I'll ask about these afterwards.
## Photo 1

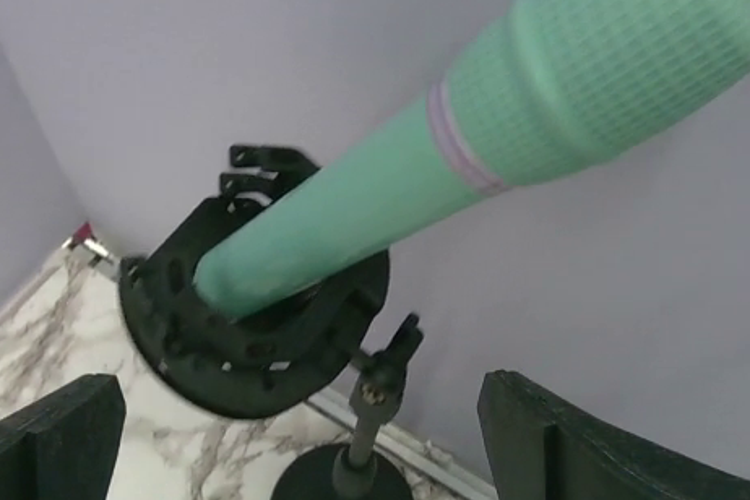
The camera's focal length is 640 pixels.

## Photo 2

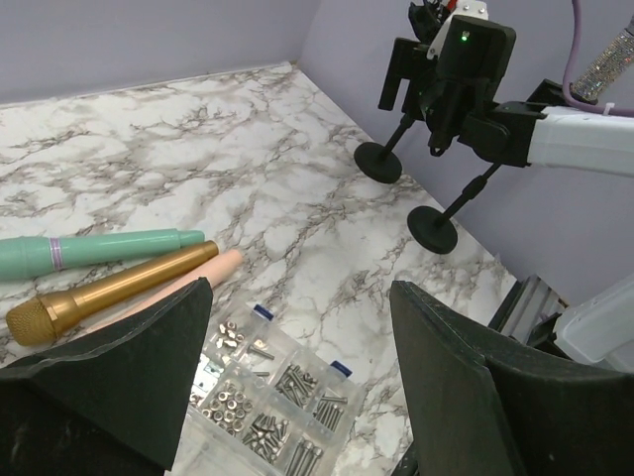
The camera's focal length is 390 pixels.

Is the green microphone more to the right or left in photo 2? left
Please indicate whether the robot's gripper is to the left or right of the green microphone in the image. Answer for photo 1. left
